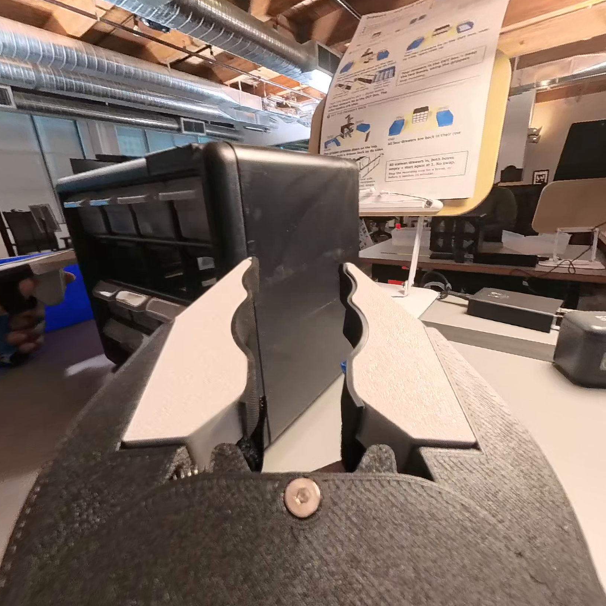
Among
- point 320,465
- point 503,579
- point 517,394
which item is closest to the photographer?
point 503,579

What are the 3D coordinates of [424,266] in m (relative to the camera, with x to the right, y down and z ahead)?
(0.651, -0.200, 1.602)

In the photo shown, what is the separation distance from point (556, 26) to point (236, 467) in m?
7.08

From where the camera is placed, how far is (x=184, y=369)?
7.9 cm

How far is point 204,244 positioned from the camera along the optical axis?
19.3 cm

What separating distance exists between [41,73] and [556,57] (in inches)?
309.21

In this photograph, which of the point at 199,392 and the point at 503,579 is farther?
the point at 199,392

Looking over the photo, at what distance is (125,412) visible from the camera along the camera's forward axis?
6.8cm

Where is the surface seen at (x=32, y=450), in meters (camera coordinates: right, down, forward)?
(-0.220, 0.119, 0.248)

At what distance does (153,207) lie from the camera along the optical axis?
0.723 feet

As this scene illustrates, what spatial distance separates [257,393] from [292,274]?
84mm

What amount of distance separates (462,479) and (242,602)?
0.140 feet

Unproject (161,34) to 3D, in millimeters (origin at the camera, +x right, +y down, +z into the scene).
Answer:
(-1928, -3653, 3918)

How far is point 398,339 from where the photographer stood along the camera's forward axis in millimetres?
90

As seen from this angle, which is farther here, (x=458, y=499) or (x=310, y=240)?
(x=310, y=240)

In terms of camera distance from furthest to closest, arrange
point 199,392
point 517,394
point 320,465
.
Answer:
1. point 517,394
2. point 320,465
3. point 199,392

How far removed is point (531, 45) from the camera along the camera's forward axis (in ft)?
15.20

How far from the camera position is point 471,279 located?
1.56m

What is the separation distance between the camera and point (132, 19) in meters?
3.77

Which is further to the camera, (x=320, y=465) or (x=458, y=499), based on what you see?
(x=320, y=465)

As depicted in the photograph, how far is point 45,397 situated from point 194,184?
0.30m

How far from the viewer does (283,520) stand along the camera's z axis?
1.94 inches

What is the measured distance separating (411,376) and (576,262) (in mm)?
1813
